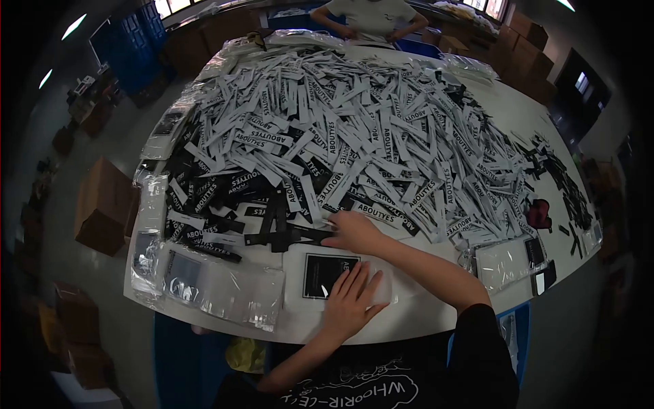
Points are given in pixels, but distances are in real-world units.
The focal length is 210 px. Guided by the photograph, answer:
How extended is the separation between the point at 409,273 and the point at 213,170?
47.3 cm

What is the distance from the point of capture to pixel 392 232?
1.461 feet

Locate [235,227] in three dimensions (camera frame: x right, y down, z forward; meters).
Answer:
(-0.193, 0.052, 0.428)

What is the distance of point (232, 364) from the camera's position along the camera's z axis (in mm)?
572

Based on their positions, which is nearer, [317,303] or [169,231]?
[317,303]

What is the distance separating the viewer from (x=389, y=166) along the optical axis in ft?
1.456

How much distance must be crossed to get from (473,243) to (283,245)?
0.432m

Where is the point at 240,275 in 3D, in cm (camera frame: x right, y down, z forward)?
(-15.7, 13.5, 35.7)

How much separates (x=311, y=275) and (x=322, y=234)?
0.310 ft

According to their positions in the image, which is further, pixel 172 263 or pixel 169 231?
pixel 169 231

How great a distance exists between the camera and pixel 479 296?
0.792 ft

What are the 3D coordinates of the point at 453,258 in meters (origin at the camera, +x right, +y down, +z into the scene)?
(0.302, 0.128, 0.404)

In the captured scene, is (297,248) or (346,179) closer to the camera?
(297,248)

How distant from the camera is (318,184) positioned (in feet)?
1.520

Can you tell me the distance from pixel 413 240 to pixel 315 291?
0.239 meters

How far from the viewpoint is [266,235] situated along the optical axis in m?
0.434

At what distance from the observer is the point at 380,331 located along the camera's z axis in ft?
1.115

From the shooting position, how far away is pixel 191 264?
13.93 inches

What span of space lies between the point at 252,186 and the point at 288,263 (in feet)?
0.634

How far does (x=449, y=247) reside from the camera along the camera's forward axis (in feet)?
1.346

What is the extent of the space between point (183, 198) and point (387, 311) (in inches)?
20.15
